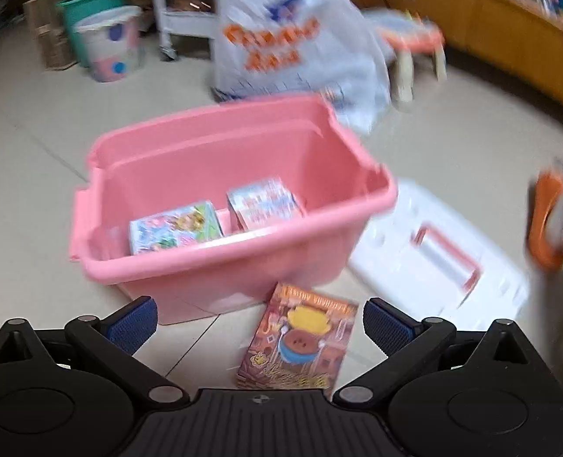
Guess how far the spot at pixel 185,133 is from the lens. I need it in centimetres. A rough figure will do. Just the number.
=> 35
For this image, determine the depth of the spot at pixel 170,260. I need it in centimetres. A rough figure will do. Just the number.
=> 22
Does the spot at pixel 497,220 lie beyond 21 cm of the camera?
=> Yes
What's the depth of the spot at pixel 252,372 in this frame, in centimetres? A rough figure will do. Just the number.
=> 26
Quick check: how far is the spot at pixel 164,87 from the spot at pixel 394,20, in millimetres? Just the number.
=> 636
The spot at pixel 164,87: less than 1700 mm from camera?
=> Yes
